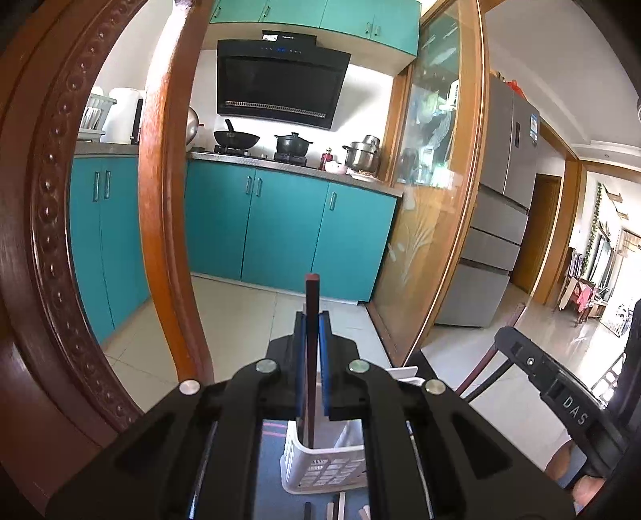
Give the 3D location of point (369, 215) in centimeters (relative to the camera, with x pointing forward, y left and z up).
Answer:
(141.7, -35.2, 25.2)

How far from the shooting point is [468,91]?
0.71 m

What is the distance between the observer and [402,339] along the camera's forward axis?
1.08 m

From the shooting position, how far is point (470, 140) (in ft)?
2.43

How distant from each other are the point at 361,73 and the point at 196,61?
2.02 metres

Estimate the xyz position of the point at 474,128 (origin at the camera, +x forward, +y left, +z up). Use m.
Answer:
(0.704, -0.648, 0.512)

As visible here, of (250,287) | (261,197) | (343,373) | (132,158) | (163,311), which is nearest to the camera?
(343,373)

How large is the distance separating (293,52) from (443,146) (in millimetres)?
1126

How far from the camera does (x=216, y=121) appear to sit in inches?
63.26

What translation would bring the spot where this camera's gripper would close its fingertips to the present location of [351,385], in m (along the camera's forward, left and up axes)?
(-0.055, -0.015, -0.009)

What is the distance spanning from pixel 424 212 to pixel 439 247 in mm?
254

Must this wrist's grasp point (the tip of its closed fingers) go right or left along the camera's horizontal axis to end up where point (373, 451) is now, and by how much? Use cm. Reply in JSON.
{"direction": "right", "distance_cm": 1.7}

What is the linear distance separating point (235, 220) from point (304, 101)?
0.99m

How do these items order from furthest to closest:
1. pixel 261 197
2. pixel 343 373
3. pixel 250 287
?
pixel 250 287 → pixel 261 197 → pixel 343 373

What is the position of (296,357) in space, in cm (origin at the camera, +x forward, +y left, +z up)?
(8.8, 0.5, -3.8)

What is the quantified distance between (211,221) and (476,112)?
1.48 m

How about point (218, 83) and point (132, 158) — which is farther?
point (218, 83)

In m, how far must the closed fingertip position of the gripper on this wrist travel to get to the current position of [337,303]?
1.51

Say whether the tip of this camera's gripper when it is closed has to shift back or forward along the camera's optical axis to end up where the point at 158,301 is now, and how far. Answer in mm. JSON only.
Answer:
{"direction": "forward", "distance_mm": 59}

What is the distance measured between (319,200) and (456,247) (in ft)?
2.62

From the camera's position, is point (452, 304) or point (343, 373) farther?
point (452, 304)

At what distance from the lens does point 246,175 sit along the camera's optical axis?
4.303 feet

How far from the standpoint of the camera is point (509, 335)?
125mm

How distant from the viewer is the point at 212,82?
1494mm

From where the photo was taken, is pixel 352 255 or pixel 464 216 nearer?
pixel 464 216

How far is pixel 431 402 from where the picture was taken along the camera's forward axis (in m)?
0.06

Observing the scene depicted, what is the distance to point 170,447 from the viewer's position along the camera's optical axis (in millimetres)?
41
